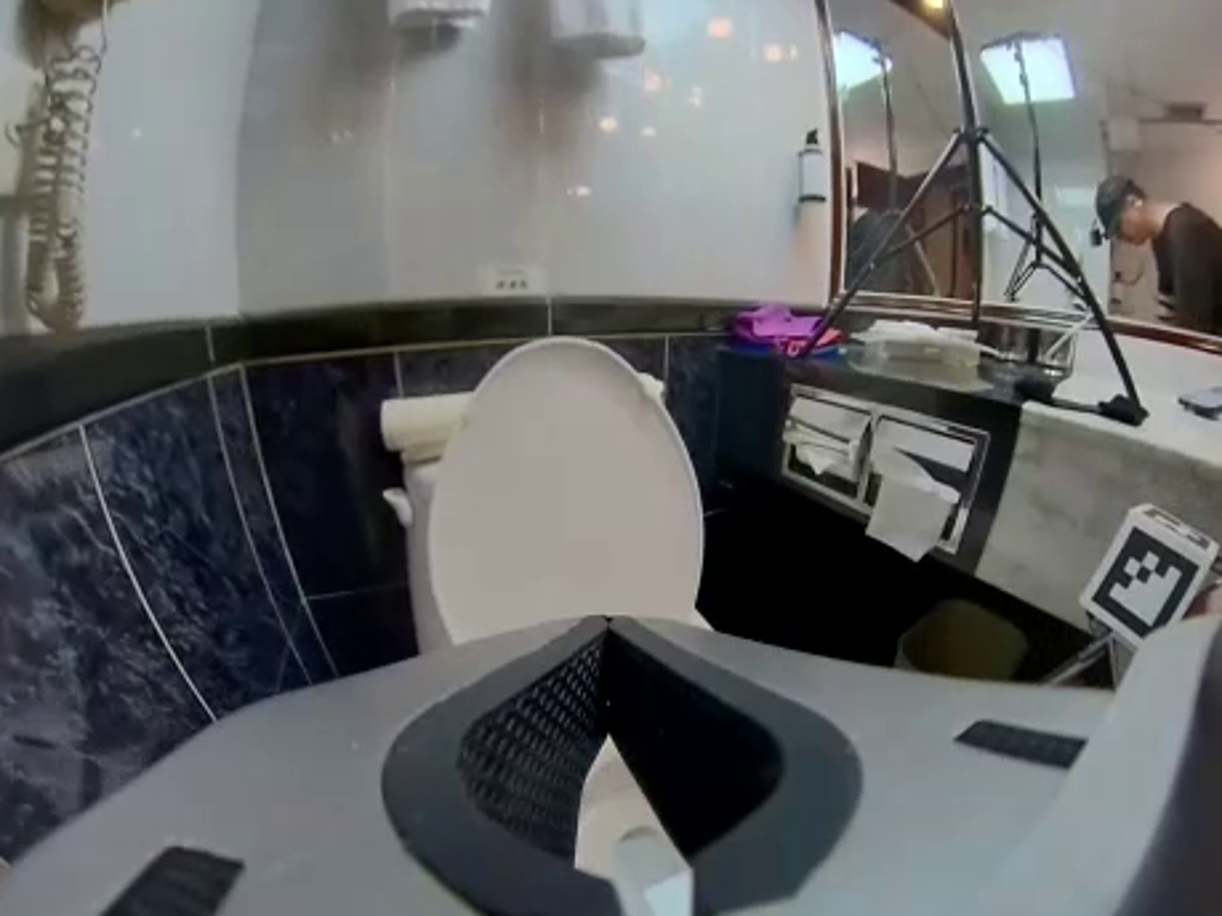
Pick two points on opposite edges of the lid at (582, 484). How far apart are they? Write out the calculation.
Real size ≈ 36.8 cm
Edge pixels: (410, 503), (693, 472)
Size in pixels = √((693 - 410)² + (503 - 472)²) = 285 px
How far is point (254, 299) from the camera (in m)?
0.451
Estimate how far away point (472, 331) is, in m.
0.591
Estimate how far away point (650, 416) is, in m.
0.510
